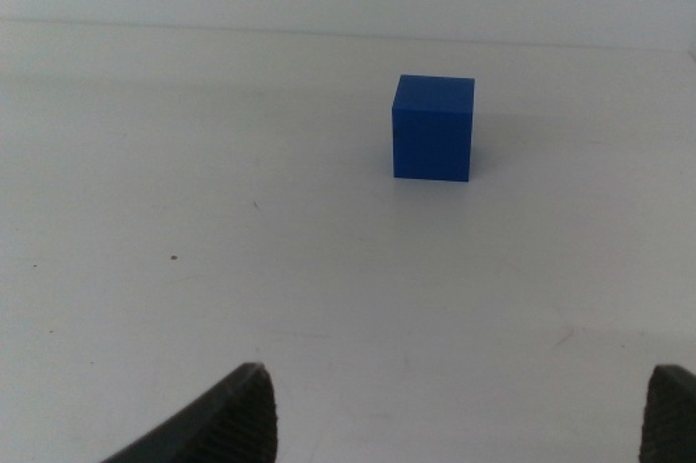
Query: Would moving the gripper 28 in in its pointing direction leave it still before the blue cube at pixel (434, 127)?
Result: No.
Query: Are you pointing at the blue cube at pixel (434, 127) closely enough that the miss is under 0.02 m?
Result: Yes.
